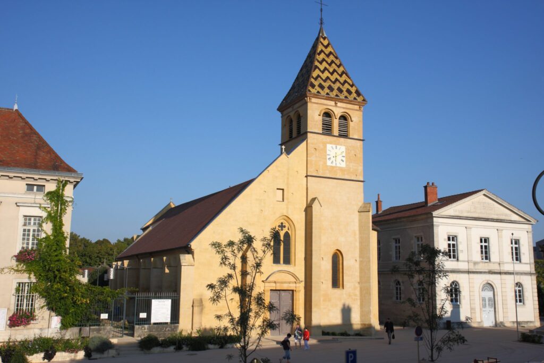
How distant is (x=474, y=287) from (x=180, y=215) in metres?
24.8

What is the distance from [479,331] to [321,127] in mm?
18927

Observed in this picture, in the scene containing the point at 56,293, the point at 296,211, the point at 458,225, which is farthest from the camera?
the point at 458,225

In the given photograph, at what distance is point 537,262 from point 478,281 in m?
21.0

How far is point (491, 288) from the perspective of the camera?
43406 mm

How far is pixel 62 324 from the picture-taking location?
2594 cm

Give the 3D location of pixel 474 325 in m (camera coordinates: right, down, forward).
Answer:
(16.01, 11.37, 41.38)

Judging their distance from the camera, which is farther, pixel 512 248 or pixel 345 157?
pixel 512 248

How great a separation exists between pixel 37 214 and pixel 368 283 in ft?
66.7

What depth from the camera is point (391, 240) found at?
46438mm

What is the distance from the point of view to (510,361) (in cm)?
2394

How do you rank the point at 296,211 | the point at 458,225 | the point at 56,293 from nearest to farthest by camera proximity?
the point at 56,293 → the point at 296,211 → the point at 458,225

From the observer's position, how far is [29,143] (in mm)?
27906

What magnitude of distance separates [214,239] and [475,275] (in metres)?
23.6

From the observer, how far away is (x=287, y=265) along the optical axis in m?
32.8

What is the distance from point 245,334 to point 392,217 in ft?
99.3

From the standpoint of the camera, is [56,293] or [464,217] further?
[464,217]

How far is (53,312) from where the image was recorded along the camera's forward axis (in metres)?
25.9

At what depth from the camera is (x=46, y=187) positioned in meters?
26.7

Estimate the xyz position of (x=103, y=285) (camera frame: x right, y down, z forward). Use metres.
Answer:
(-20.96, 12.91, 65.31)

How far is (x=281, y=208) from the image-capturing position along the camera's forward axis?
33281 mm

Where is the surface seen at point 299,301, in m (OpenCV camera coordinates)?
(1.74, 7.46, 32.69)
